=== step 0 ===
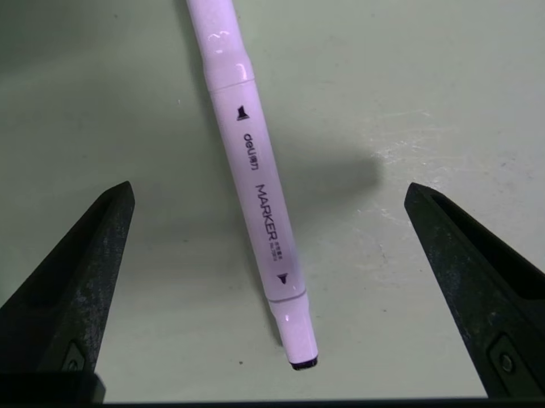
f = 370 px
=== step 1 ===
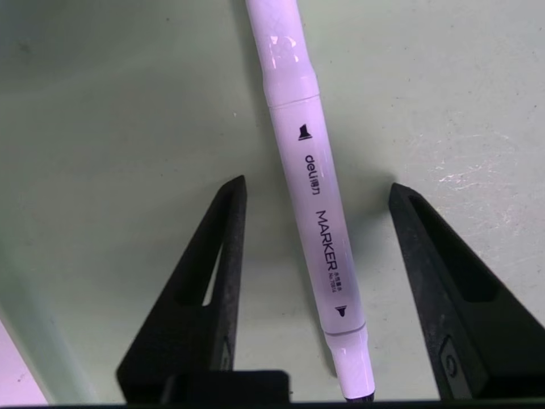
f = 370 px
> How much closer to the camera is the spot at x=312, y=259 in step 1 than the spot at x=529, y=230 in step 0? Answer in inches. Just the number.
1.6
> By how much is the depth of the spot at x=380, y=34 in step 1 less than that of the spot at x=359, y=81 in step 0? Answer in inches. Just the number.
1.0
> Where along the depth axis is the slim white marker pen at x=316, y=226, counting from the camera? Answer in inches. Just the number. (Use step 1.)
4.5
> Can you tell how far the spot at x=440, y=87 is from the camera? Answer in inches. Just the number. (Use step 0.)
5.5
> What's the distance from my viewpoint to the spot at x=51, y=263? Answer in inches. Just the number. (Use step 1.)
5.4
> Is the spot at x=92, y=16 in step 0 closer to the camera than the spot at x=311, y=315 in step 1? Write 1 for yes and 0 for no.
1
